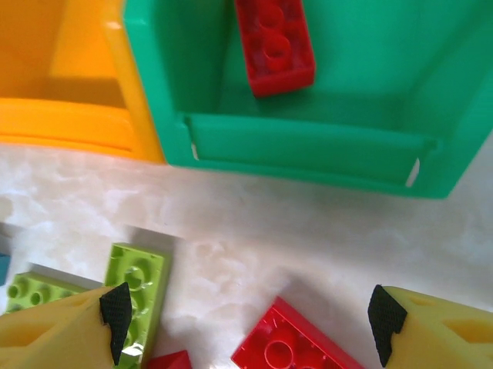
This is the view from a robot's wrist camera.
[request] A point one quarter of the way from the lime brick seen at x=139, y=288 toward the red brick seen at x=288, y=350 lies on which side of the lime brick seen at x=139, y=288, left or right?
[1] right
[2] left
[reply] 1
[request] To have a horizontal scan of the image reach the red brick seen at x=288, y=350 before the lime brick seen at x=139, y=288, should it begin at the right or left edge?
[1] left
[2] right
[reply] 2
